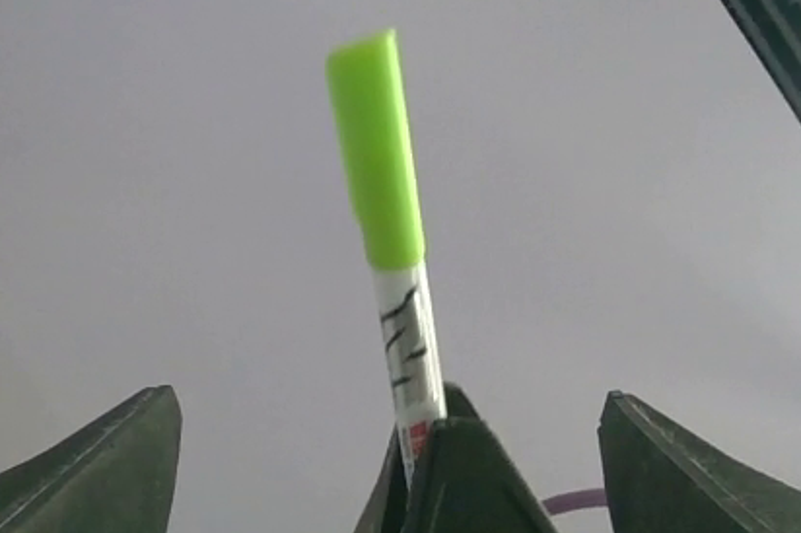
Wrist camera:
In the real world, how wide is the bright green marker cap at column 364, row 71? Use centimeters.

1.2 cm.

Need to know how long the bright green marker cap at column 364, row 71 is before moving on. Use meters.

0.040 m.

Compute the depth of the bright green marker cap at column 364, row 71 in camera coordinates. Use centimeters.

13.7 cm.

